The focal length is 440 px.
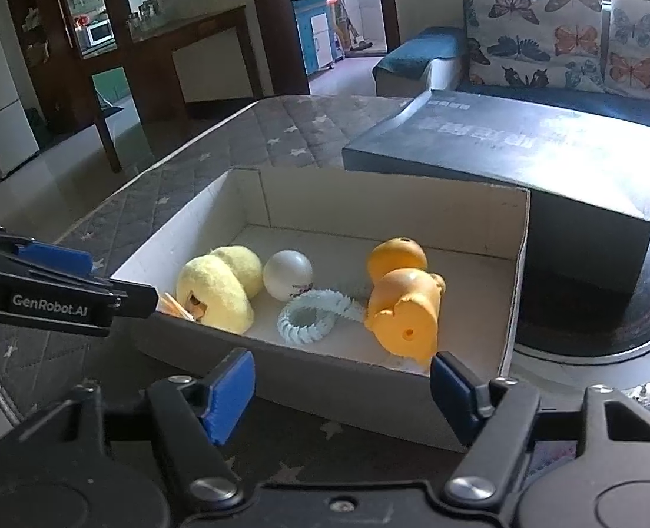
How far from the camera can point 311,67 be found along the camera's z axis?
3227 millimetres

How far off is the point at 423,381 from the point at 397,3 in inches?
87.41

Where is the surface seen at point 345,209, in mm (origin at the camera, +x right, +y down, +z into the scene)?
(18, -48, 383)

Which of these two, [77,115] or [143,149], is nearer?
[143,149]

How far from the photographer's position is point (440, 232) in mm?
355

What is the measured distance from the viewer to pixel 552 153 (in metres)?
0.336

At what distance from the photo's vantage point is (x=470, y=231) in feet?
1.116

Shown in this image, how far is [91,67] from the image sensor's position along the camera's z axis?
2.115 m

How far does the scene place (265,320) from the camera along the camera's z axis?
0.326 metres

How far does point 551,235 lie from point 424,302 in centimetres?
13.9

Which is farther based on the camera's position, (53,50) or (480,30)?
(53,50)

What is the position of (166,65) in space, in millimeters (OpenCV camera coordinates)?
(-819, -1005, 1975)

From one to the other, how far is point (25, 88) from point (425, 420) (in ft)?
16.747

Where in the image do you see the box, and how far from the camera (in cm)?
(331, 383), 22.4 cm

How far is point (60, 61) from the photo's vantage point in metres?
3.472

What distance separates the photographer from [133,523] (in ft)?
0.155

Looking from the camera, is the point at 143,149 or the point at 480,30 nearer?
the point at 480,30

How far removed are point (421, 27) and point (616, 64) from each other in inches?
38.20
